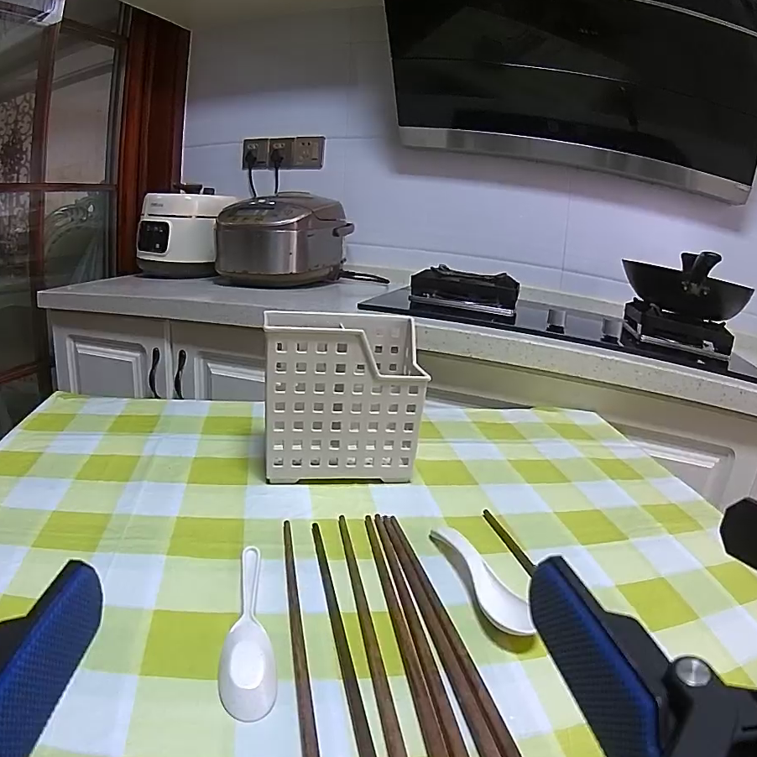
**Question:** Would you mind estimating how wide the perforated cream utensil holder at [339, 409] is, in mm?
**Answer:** 141 mm

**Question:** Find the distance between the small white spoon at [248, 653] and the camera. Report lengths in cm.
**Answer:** 27.0 cm

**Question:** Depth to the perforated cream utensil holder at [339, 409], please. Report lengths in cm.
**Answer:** 45.7 cm

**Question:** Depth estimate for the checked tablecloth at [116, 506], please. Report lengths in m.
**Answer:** 0.421 m

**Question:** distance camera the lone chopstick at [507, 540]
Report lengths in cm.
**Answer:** 39.9 cm

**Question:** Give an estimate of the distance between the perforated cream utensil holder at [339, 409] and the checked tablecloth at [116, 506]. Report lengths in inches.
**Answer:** 8.4 in

